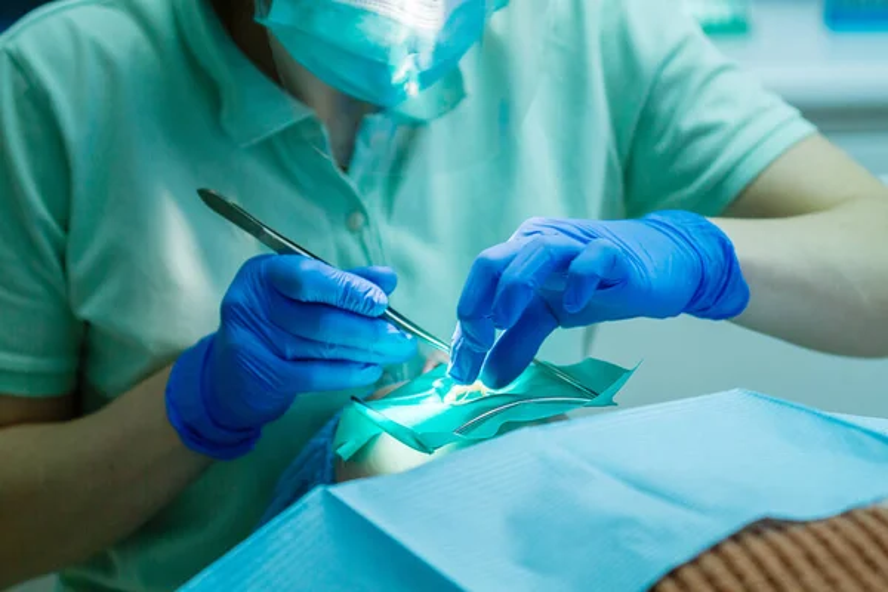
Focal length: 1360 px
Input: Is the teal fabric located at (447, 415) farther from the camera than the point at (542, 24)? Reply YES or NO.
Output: NO
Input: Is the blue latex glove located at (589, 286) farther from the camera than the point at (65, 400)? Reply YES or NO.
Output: NO
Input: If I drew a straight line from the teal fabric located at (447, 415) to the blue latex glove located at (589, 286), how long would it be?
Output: 97 millimeters
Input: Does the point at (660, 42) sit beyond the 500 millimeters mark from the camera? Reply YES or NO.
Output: YES
